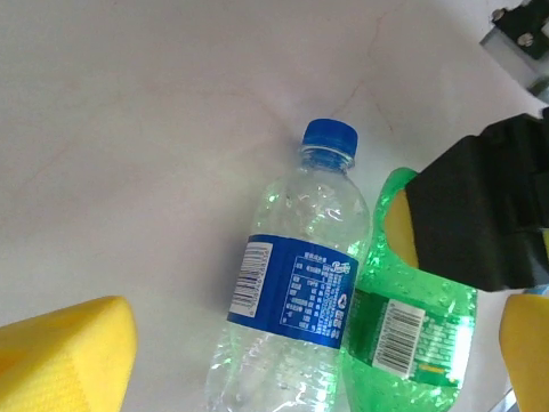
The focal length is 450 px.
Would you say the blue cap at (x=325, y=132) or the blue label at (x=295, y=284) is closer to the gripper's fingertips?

blue label

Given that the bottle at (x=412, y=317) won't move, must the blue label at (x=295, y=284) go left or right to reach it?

right

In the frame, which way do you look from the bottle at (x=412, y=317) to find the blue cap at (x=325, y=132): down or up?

up

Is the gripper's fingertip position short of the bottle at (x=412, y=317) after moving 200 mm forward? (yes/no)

No.

